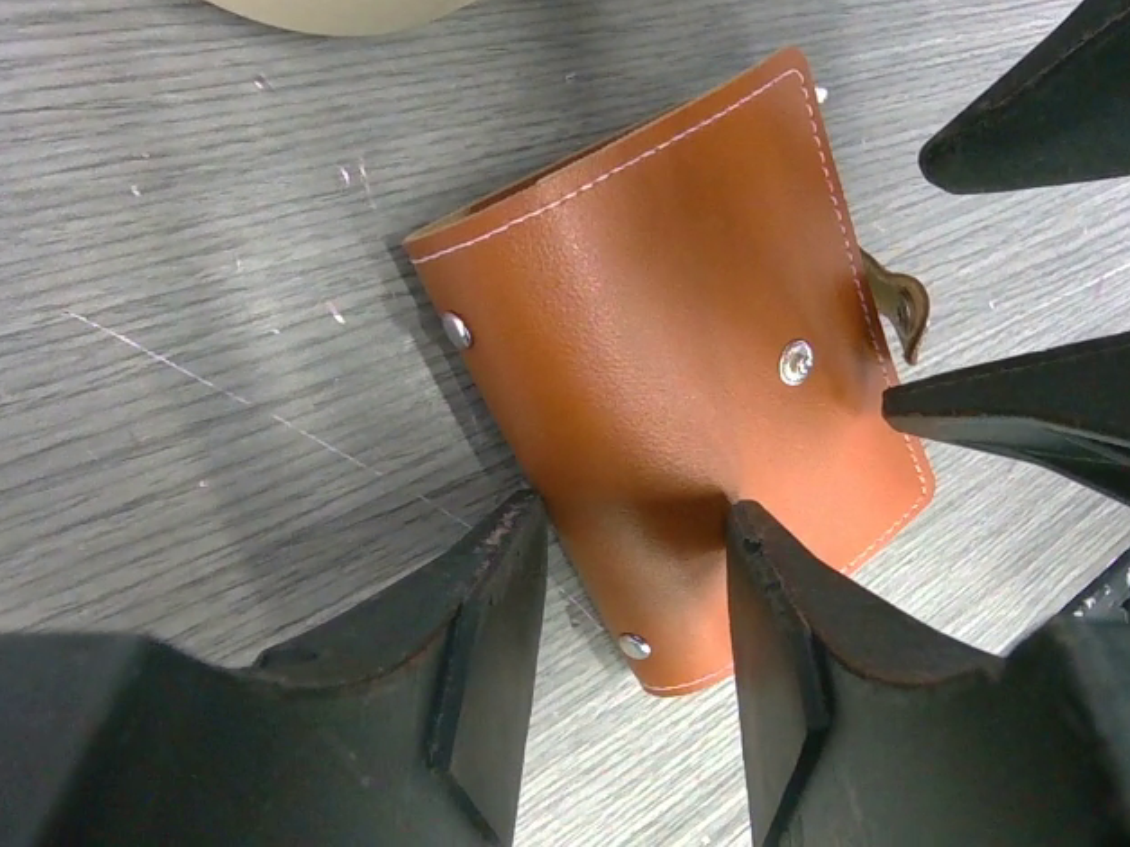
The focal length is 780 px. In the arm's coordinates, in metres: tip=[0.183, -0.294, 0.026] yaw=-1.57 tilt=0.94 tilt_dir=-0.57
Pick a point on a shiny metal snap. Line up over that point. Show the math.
Shiny metal snap: pixel (795, 361)
Where the gripper would land: (631, 512)
Offset right in the image ≈ 0.025 m
Offset up in the image ≈ 0.029 m
Image right, in the arm's axes = (cos(yaw), sin(yaw)) = (cos(-1.57), sin(-1.57)) = (0.001, -1.000)
Image up, in the arm's axes = (-sin(yaw), cos(yaw)) = (1.000, 0.001)
Move = offset right × image right + offset up × image up = 0.025 × (0.001, -1.000) + 0.029 × (1.000, 0.001) = (0.029, -0.025) m
Goal = tip + move = (0.183, -0.294) + (0.029, -0.025) = (0.212, -0.319) m
Length of the move = √(0.029² + (-0.025)²) = 0.038 m
Already lined up (within 0.02 m)? 0.038 ≥ 0.02, so no
